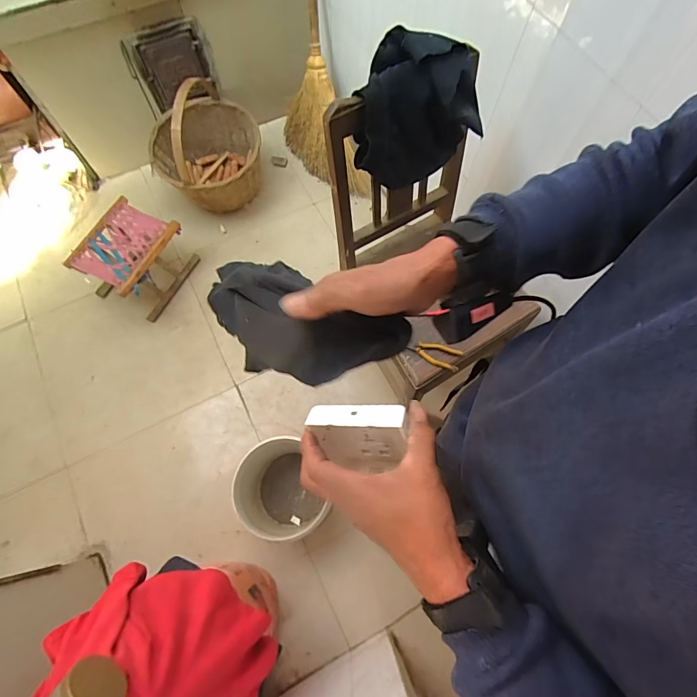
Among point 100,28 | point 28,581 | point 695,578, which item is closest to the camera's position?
point 695,578

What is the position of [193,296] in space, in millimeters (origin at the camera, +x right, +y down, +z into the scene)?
(-606, -202, 1563)

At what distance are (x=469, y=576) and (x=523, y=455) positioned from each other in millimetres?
96

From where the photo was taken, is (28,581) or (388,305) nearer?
(388,305)

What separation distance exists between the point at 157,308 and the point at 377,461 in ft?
4.722

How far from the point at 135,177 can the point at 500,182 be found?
1.617 meters

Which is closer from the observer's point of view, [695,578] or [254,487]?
[695,578]

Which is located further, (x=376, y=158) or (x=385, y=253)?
(x=385, y=253)

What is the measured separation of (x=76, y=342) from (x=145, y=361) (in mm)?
261

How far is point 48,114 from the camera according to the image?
1.537m

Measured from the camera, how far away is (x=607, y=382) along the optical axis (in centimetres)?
24.2

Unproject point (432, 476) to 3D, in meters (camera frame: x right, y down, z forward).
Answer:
(0.065, 0.099, 0.310)

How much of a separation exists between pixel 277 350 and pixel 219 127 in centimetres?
171.8

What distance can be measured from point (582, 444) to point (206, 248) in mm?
1629

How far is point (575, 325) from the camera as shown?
1.007ft

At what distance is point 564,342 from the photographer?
1.007ft

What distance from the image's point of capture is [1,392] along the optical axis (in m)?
1.422

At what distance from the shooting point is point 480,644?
0.879ft

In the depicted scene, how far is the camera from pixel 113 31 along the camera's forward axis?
54.03 inches

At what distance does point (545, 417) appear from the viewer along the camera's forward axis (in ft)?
0.938

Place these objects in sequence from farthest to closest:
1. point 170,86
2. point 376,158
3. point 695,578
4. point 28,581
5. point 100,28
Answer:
point 170,86 > point 100,28 > point 28,581 > point 376,158 > point 695,578

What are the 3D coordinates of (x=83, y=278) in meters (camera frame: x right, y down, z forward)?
(-1.075, -0.283, 1.620)

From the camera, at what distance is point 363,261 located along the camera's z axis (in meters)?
1.106
